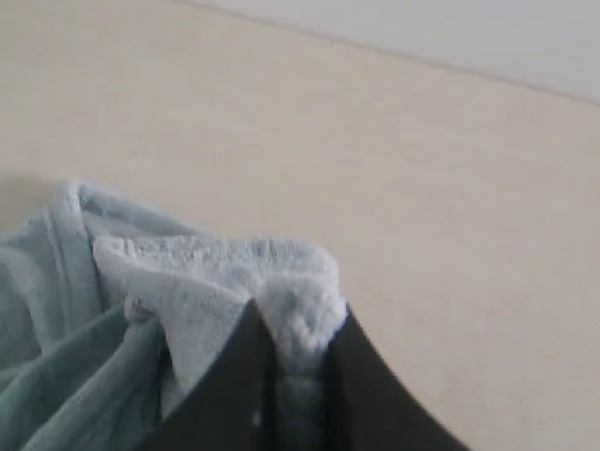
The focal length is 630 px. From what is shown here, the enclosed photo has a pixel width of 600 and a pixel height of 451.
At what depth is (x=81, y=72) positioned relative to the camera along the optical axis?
0.534 m

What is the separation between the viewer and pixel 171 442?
0.243 ft

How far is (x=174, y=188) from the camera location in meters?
0.493

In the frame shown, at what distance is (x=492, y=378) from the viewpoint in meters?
0.460

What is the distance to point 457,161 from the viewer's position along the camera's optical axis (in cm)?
55.2

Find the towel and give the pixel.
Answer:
(32, 383)

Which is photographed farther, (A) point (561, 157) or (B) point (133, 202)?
(A) point (561, 157)

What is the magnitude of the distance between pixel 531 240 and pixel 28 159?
40.6cm

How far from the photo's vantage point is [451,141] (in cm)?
56.2

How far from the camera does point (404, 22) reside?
1.807 feet

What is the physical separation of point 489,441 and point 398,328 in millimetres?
93

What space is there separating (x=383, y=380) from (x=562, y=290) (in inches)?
18.03

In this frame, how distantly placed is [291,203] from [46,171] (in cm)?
19.0

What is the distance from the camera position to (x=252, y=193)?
0.502m

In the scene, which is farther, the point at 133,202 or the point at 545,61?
the point at 545,61

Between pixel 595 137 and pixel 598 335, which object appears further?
pixel 595 137

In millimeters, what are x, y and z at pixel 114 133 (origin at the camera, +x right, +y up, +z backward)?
(-151, 75, -509)

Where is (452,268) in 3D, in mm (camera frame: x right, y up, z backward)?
(120, -34, -498)
